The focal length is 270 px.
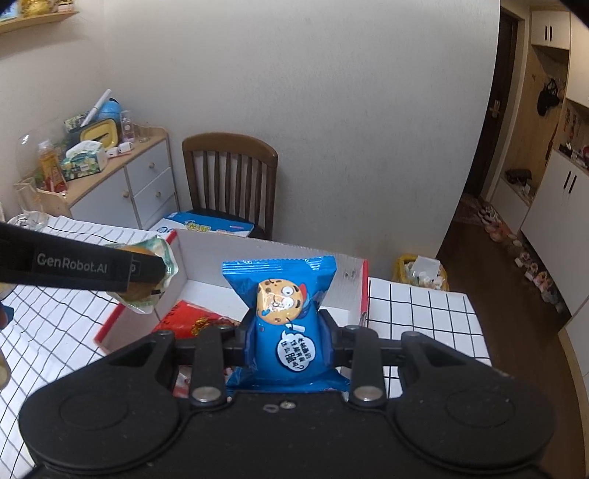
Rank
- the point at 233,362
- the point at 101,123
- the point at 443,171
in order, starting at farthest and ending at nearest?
the point at 443,171
the point at 101,123
the point at 233,362

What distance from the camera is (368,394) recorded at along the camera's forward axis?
57 millimetres

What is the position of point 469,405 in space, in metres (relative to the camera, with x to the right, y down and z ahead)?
(0.041, 0.035, 0.045)

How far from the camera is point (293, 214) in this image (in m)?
1.190

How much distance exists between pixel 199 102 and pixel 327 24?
1.862 ft

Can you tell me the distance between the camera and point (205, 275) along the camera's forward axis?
0.424 metres

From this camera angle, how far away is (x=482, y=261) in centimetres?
168.5

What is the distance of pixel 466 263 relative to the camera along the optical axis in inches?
65.70

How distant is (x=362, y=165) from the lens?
99.6 centimetres

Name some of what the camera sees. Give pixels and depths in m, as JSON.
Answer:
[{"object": "blue cookie packet", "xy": [285, 321], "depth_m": 0.124}]

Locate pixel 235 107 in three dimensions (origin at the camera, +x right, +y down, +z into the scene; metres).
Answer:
(-0.204, -0.546, 0.924)

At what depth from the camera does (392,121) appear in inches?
33.86

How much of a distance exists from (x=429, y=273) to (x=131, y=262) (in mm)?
1193

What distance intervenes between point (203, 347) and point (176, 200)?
4.155 ft

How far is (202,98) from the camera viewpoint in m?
0.911

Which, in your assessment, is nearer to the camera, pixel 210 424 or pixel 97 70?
pixel 210 424

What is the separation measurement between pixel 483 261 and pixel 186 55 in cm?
221.4

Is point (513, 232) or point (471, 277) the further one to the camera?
point (513, 232)
